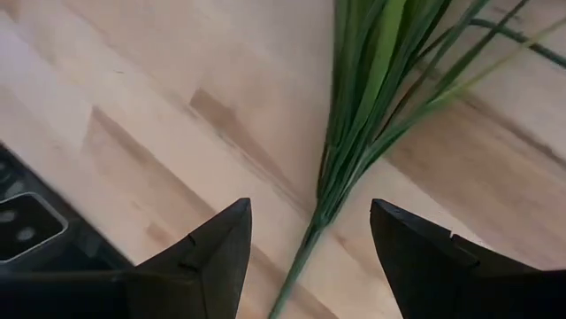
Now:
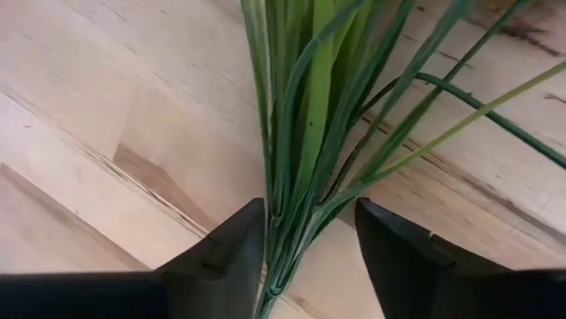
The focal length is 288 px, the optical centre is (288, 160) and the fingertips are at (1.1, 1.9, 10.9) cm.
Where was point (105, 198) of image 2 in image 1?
[179, 138]
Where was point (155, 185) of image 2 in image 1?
[225, 127]
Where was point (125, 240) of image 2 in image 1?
[191, 177]
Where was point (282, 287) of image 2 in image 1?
[330, 218]
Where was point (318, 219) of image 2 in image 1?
[368, 155]
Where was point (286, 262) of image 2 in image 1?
[336, 194]
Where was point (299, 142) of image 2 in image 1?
[365, 75]
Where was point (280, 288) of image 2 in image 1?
[328, 218]
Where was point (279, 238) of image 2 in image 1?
[335, 171]
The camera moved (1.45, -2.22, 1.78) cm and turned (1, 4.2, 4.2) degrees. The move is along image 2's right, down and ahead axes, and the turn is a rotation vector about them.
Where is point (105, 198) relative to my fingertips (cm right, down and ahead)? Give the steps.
In image 1: (179, 138)
Lens distortion: small
Corrected for the turn = (179, 138) rotated by (-1, -4.2, -4.2) degrees = (153, 152)
Disparity in x = 153 − 105 = 48 px
Pixels from centre = 153 − 288 = -135 px
Depth = (focal length × move right − pixels from centre × move ahead) ÷ disparity = (288 × 1.45 − (-135) × 1.78) ÷ 48 = (417.6 − (-240.3)) ÷ 48 = 657.9 ÷ 48 = 13.7 cm
Right of the camera = (x − centre x) × depth ÷ focal length = (105 − 288) × 13.7 ÷ 288 = -8.7 cm
Down from the camera = (y − centre y) × depth ÷ focal length = (198 − 160) × 13.7 ÷ 288 = 1.8 cm
From the fingertips = (right, down, depth) − fingertips = (-8.7, 1.8, 13.7) − (1.1, 1.9, 10.9) = (-9.8, -0.1, 2.8) cm
Between the fingers? no
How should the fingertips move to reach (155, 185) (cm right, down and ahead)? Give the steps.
In image 1: (225, 127)
Lens distortion: small
Corrected for the turn = (225, 127) rotated by (-1, -4.2, -4.2) degrees = (201, 137)
Disparity in y = 137 − 185 = -48 px
Pixels from centre = 137 − 160 = -23 px
Depth = (focal length × move down − pixels from centre × move ahead) ÷ disparity = (288 × (-2.22) − (-23) × 1.78) ÷ (-48) = (-639.36 − (-40.94)) ÷ (-48) = -598.42 ÷ (-48) = 12.5 cm
Right of the camera = (x − centre x) × depth ÷ focal length = (155 − 288) × 12.5 ÷ 288 = -5.8 cm
Down from the camera = (y − centre y) × depth ÷ focal length = (185 − 160) × 12.5 ÷ 288 = 1.1 cm
From the fingertips = (right, down, depth) − fingertips = (-5.8, 1.1, 12.5) − (1.1, 1.9, 10.9) = (-6.9, -0.8, 1.6) cm
Between the fingers? no
